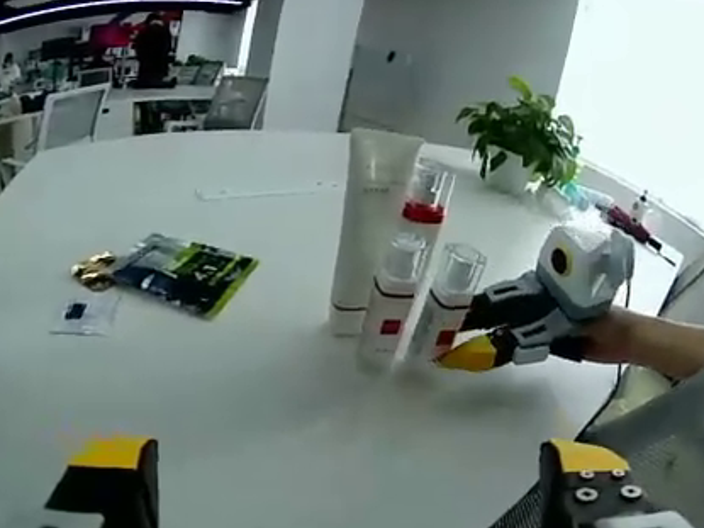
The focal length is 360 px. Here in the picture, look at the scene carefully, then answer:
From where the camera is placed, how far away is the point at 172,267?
36.4 centimetres

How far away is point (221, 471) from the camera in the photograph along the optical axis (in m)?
0.191

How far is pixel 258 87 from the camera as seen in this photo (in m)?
1.998

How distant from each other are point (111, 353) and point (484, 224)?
2.183 feet

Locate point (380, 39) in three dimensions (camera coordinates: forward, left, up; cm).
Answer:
(326.4, -30.1, 238.6)

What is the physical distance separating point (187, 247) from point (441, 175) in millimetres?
309

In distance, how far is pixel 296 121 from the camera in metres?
2.873

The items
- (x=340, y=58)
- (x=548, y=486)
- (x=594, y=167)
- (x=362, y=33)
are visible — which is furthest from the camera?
(x=362, y=33)

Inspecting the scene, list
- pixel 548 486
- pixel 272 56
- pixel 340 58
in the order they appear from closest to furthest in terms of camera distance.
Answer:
pixel 548 486 < pixel 272 56 < pixel 340 58

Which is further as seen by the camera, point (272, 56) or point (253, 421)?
point (272, 56)

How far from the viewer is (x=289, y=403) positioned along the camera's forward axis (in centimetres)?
25.2

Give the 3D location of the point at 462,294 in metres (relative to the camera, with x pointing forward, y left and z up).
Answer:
(0.266, -0.085, -0.023)

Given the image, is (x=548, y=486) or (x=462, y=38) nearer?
(x=548, y=486)

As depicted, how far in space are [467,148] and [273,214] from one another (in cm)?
260.9

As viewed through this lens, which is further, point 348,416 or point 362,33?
point 362,33

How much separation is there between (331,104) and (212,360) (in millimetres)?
3071

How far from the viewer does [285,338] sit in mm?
313

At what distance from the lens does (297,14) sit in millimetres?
2335

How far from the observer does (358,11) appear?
2554mm

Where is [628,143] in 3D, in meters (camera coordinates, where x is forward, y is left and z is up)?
(1.713, -1.786, 0.816)

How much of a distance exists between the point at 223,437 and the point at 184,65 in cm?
405.8

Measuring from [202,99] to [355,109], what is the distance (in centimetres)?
198.1

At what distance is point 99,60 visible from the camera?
306.0cm
